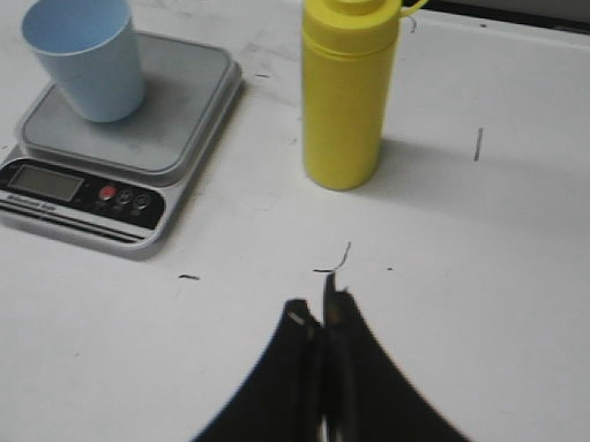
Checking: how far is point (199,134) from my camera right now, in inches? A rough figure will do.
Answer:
18 in.
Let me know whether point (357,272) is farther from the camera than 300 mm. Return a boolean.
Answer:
True
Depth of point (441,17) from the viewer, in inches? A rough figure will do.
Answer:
22 in.
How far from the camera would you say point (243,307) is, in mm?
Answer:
412 mm.
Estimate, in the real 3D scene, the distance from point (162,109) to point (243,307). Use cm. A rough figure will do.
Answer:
18 cm.
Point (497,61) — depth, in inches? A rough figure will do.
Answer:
21 in.
